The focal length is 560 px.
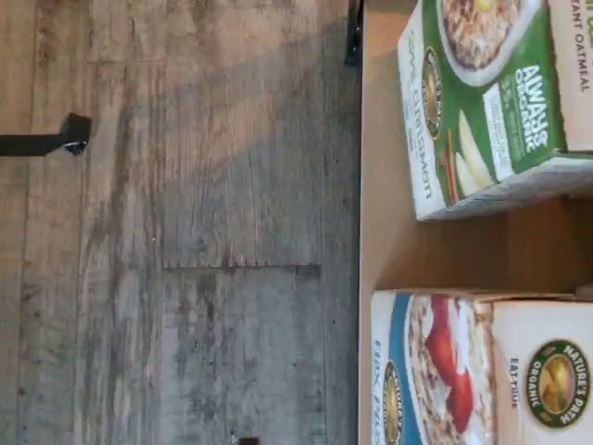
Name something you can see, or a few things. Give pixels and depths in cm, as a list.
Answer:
- green carton (491, 101): 22.9 cm

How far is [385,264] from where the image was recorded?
1.264 feet

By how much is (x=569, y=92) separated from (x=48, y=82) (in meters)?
0.438

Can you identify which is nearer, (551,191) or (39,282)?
(551,191)

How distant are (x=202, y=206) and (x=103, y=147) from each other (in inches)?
3.90

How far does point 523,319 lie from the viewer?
0.599 feet

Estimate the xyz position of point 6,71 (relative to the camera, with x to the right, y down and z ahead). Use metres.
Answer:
(-0.258, -0.139, 0.488)

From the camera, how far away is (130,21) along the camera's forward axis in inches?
19.30

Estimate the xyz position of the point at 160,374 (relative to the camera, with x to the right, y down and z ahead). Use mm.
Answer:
(-117, 115, 456)

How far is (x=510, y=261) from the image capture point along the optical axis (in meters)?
0.384

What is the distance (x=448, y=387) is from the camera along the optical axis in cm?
21.9

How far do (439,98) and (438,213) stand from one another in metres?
0.074

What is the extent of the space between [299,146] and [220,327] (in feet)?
0.544

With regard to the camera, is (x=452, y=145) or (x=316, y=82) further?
(x=316, y=82)

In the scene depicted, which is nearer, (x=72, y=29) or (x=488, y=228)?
(x=488, y=228)

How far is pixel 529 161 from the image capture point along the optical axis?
0.203 m

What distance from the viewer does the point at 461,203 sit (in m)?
0.294

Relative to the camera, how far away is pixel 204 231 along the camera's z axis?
0.468m
